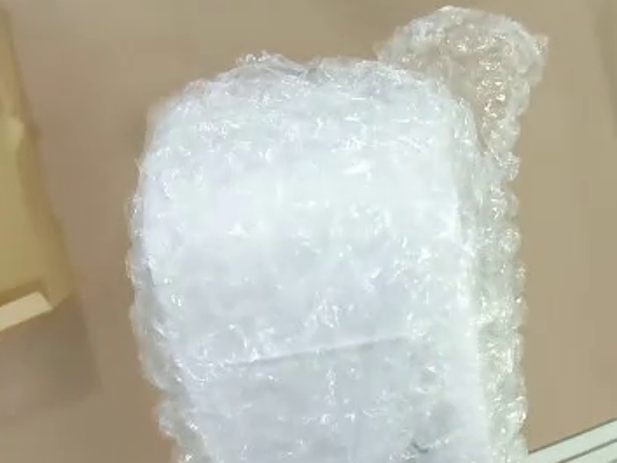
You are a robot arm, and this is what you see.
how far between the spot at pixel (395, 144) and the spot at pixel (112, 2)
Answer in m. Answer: 0.450 metres
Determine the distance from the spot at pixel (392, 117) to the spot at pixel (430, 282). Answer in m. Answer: 0.026 metres
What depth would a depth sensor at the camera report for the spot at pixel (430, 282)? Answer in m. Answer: 0.095 metres
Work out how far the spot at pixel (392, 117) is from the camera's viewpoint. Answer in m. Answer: 0.098 metres
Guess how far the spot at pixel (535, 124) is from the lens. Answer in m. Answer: 0.539 metres
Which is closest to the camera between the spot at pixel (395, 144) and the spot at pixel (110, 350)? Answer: The spot at pixel (395, 144)
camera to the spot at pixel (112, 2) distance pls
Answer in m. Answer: 0.475 metres
